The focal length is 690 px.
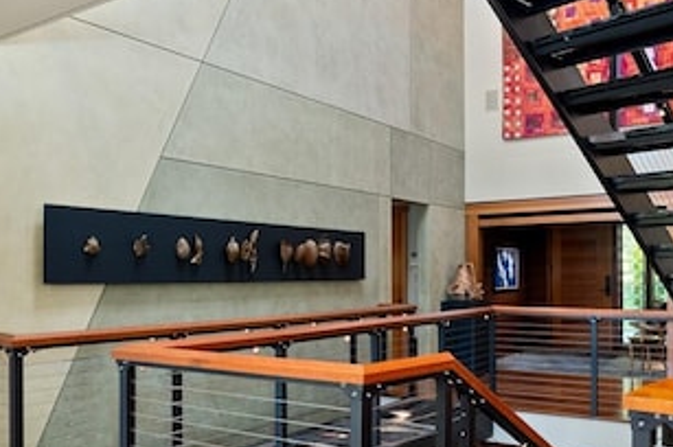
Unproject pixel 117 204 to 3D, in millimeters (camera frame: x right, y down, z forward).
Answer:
(-1366, -104, 4610)

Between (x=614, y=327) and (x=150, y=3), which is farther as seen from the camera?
(x=614, y=327)

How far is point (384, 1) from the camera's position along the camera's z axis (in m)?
7.22

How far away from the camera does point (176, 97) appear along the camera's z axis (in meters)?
5.03

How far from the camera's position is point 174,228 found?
4.88 metres

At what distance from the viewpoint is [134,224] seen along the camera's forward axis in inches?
182

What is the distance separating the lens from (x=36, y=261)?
4.12 metres

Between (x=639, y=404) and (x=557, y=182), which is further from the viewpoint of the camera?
(x=557, y=182)

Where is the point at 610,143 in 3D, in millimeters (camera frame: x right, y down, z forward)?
(1397, -407, 3411)

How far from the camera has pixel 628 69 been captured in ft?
24.0

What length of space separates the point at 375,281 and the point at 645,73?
401cm

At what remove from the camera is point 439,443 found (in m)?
2.33

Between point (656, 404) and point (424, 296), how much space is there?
606 centimetres

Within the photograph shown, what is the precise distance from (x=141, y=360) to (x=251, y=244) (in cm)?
260

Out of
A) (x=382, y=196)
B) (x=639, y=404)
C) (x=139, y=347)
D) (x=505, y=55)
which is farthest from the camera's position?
(x=505, y=55)

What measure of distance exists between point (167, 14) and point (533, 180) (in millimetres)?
4784

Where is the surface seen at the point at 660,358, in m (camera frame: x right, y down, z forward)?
(3.76, 1.56, 7.52)

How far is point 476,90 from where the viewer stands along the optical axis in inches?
338

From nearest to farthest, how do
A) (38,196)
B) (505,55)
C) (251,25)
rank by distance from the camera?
1. (38,196)
2. (251,25)
3. (505,55)

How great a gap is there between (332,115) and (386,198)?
1114 millimetres

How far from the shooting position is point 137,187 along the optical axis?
4.74 m

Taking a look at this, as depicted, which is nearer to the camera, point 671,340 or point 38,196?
point 38,196

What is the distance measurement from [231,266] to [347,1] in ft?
9.57
